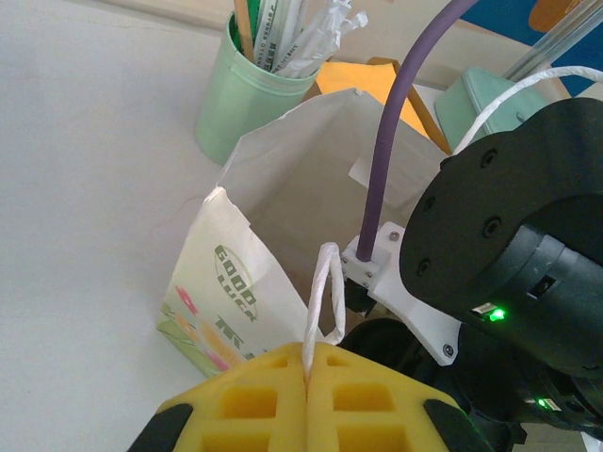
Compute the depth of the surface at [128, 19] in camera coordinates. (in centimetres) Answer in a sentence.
It's about 51.2 centimeters away.

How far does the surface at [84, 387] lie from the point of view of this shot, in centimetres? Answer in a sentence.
That's 30.5 centimeters.

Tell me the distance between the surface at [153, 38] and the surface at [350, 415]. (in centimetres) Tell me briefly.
Best guess: 58.4 centimeters.

